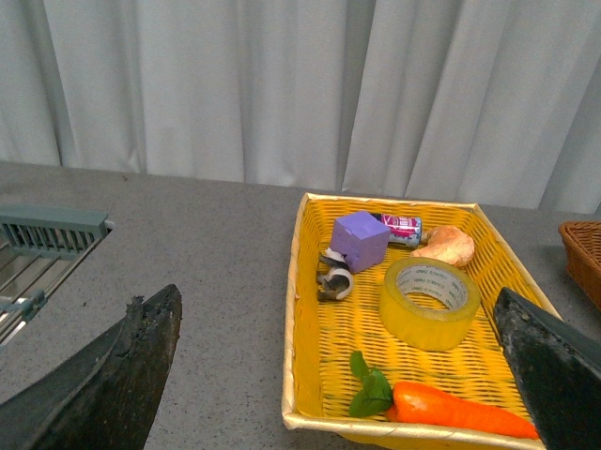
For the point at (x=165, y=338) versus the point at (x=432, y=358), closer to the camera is the point at (x=165, y=338).
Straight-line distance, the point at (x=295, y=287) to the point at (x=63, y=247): 47 centimeters.
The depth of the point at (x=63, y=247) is 65 centimeters.
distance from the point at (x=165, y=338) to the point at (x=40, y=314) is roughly 47 centimeters
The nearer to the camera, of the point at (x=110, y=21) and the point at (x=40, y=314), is the point at (x=40, y=314).
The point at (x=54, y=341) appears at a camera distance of 42 centimeters.
